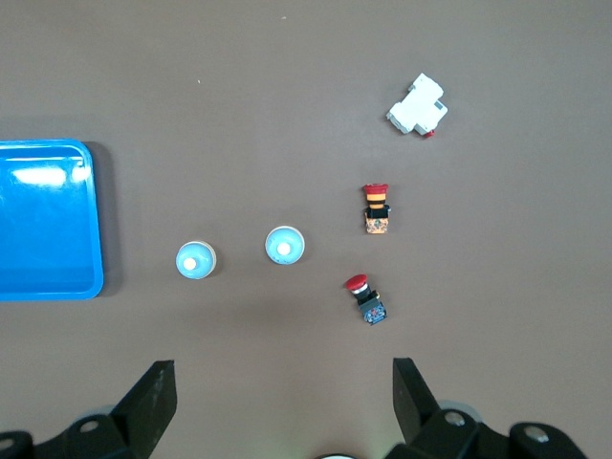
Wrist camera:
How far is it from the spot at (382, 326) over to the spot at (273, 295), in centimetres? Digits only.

19.3

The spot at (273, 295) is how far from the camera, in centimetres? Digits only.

63.2

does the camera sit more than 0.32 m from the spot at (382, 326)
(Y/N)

Y.

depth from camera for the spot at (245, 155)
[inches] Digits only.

23.8

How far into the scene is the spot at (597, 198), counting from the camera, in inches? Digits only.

23.2

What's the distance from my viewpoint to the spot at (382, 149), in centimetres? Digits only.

59.4

